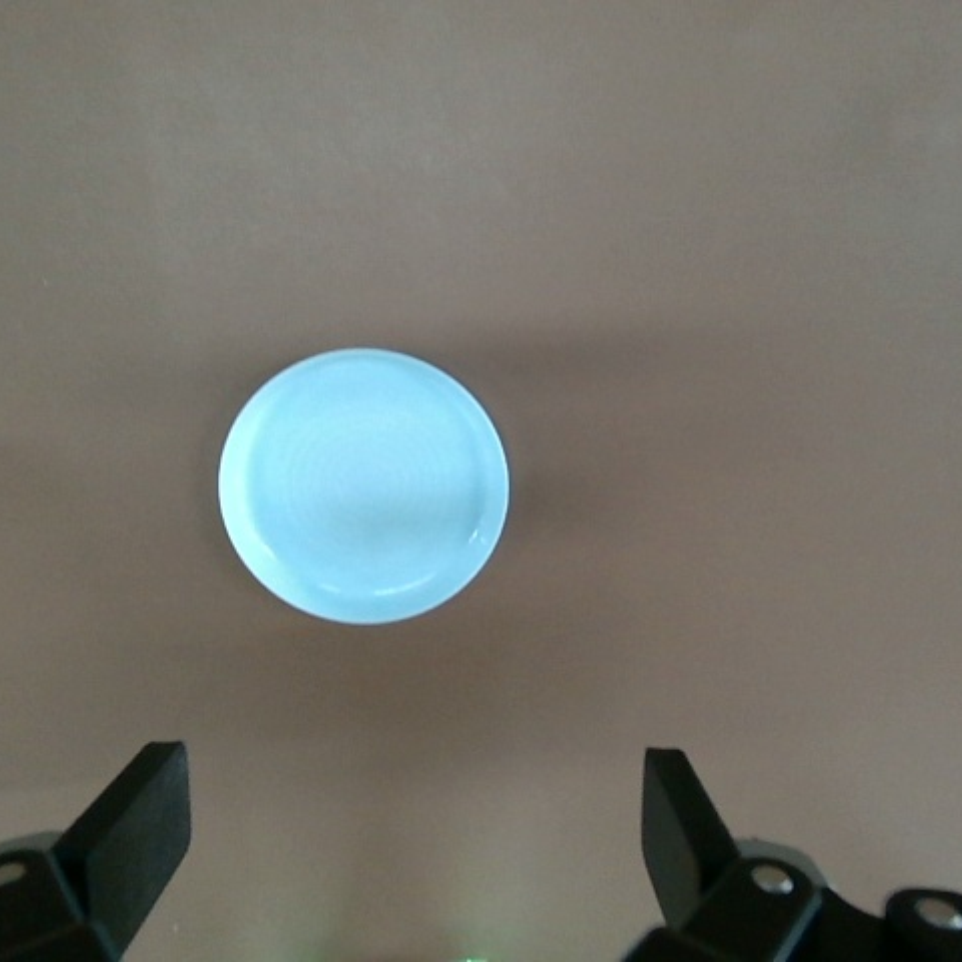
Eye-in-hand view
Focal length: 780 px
| forward distance from the jaw tips along the gripper's pointing direction to the light blue plate at (363, 471) | 35 centimetres |
| L/R of the light blue plate at (363, 471) w.r.t. gripper | left |
